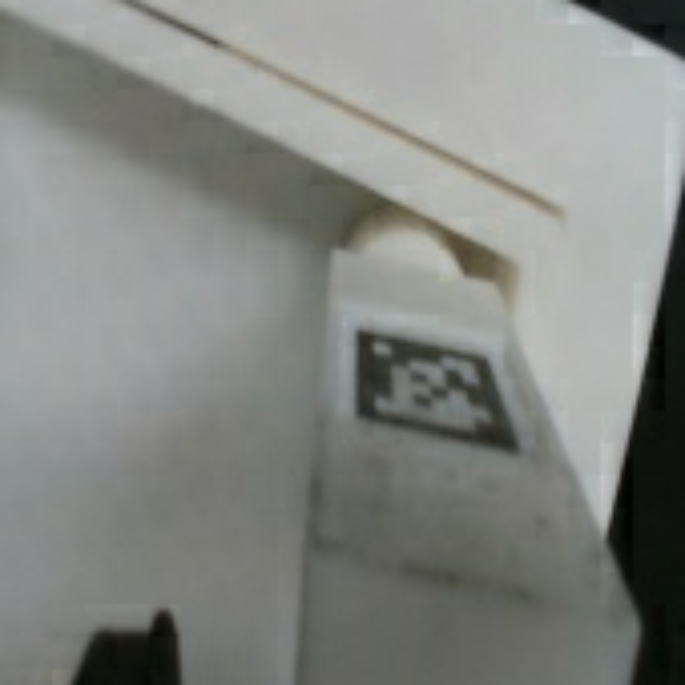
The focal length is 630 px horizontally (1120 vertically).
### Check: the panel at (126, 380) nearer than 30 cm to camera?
Yes

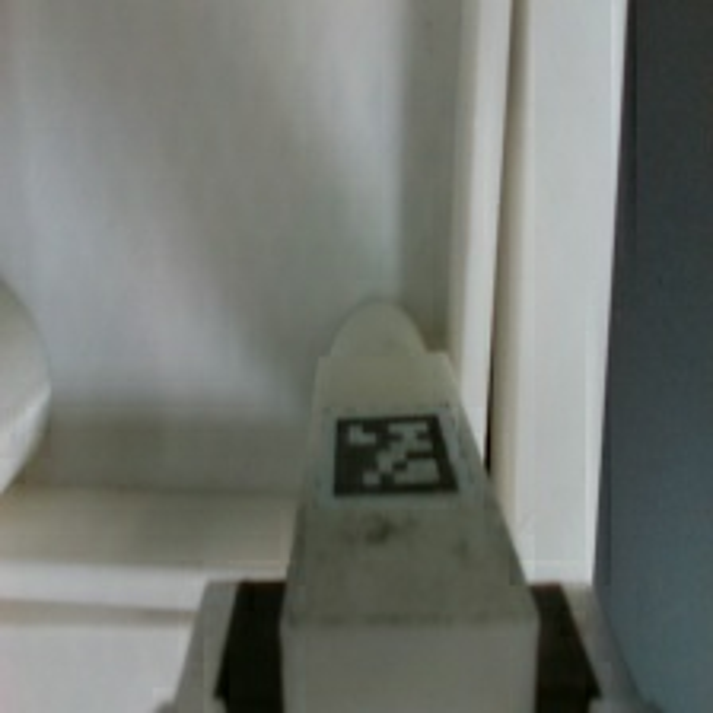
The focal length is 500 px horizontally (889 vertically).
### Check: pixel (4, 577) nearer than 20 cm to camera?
Yes

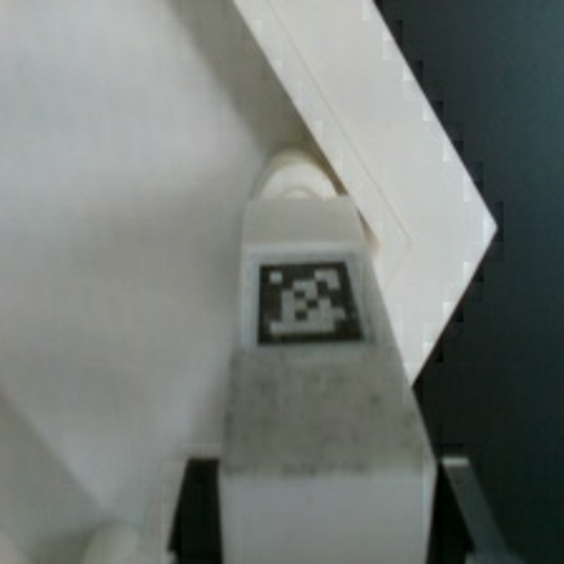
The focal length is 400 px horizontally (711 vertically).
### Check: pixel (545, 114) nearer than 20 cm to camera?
Yes

